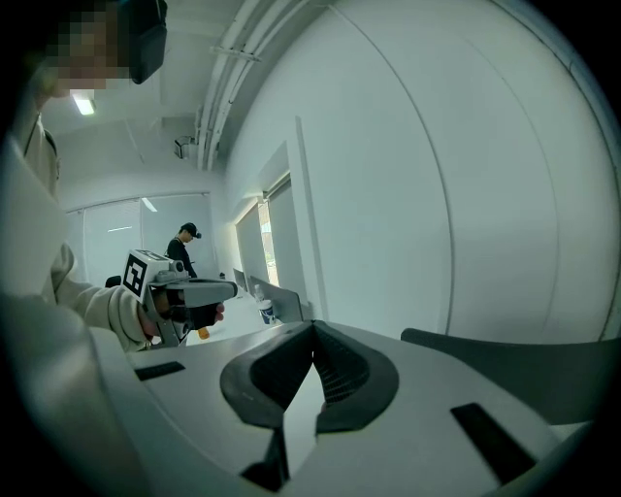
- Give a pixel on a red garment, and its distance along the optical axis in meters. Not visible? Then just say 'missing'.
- missing
